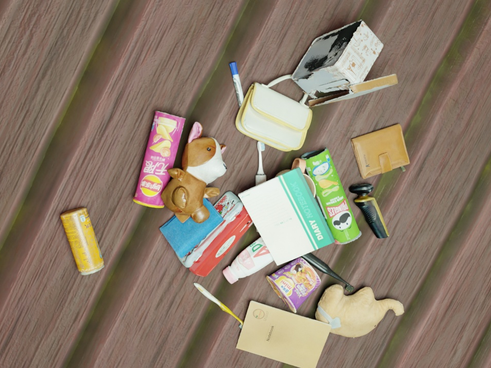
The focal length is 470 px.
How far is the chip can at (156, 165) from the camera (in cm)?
106.0
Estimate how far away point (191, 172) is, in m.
0.977
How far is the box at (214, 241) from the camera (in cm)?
111.4
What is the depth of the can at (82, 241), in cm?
106.2
